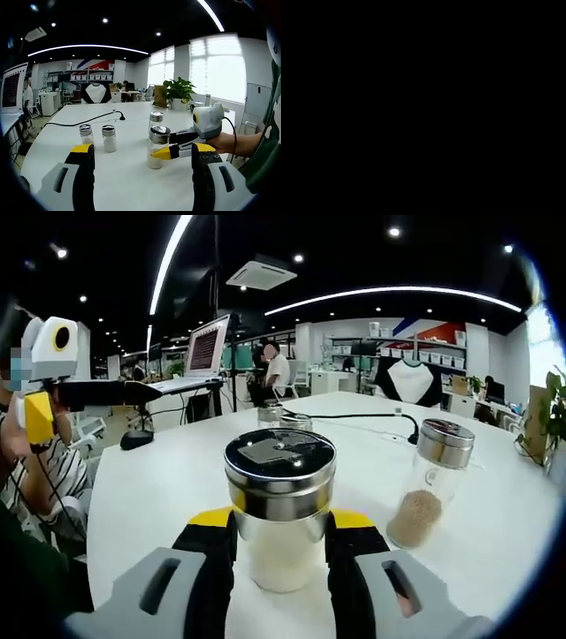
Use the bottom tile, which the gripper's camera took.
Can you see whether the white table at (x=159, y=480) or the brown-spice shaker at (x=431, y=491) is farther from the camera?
the white table
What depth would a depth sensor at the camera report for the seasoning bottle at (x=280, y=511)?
0.071 meters
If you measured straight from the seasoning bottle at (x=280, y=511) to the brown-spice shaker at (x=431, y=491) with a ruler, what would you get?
0.126 meters
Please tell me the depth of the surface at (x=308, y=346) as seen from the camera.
5.647 meters
